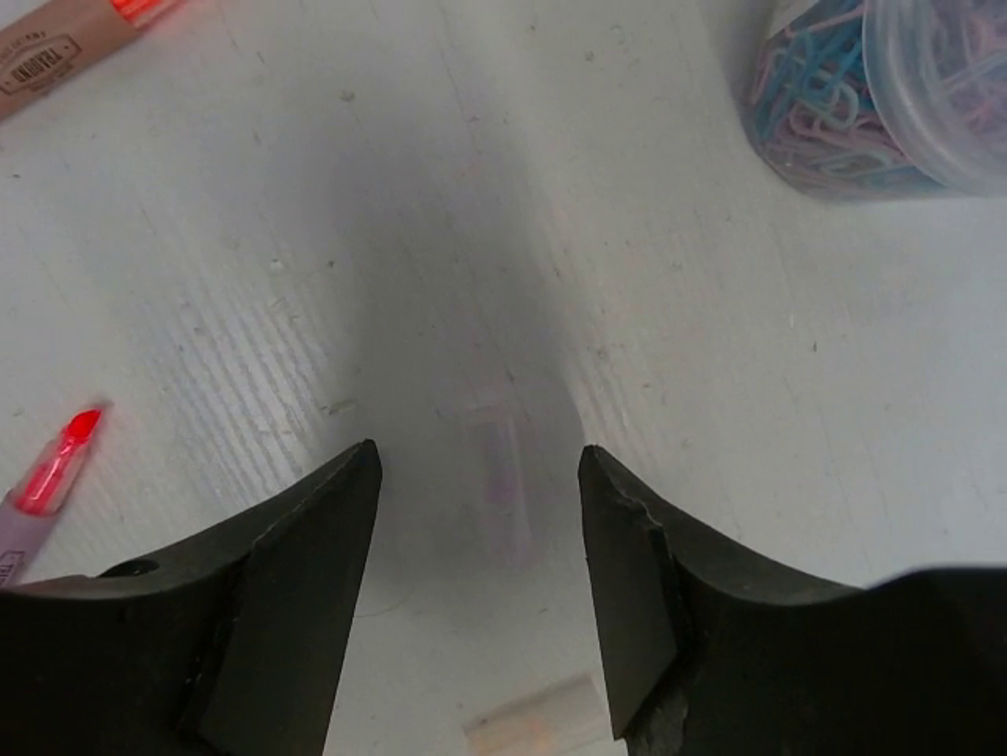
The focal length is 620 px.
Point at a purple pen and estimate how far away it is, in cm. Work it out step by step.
Location: (29, 511)
Edges: (21, 480), (62, 504)
Size in pixels = √((62 − 21)² + (504 − 480)²) = 48 px
Actual size ≈ 1.0 cm
Depth = focal length × actual size ÷ size in pixels = 620 × 1.0 ÷ 48 = 12.9 cm
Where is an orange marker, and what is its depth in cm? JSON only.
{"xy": [68, 35], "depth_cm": 11.8}
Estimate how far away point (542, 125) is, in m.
0.136
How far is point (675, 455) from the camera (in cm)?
15.9
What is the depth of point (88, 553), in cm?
14.9
